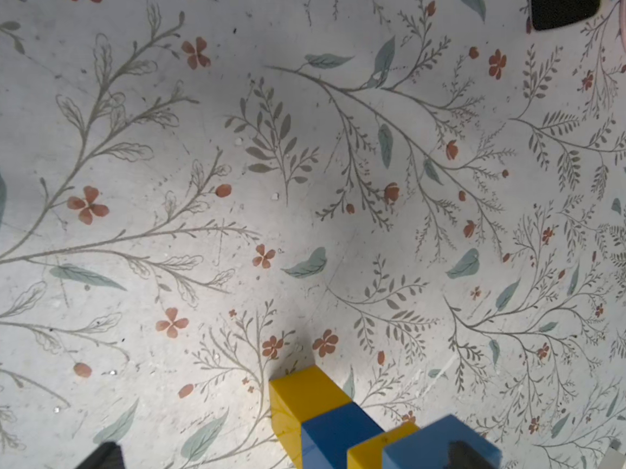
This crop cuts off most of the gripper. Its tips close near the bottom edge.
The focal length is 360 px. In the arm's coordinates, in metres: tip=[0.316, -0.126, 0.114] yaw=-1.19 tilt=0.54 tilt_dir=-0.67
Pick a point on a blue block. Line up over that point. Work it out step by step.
Blue block: at (344, 425)
Spot straight below the gripper: (189, 323)
Gap right in the image ≈ 0.059 m
Gap up in the image ≈ -0.042 m
Image right, in the arm's axes = (cos(yaw), sin(yaw)) = (cos(-1.19), sin(-1.19)) = (0.372, -0.928)
Image up, in the arm's axes = (-sin(yaw), cos(yaw)) = (0.928, 0.372)
Move = gap right × image right + gap up × image up = 0.059 × (0.372, -0.928) + (-0.042) × (0.928, 0.372) = (-0.017, -0.070) m
New position = tip + move = (0.316, -0.126) + (-0.017, -0.070) = (0.299, -0.196) m
Length of the move = √((-0.017)² + (-0.070)²) = 0.072 m
Lined up before the move (within 0.02 m)? 0.072 ≥ 0.02, so no
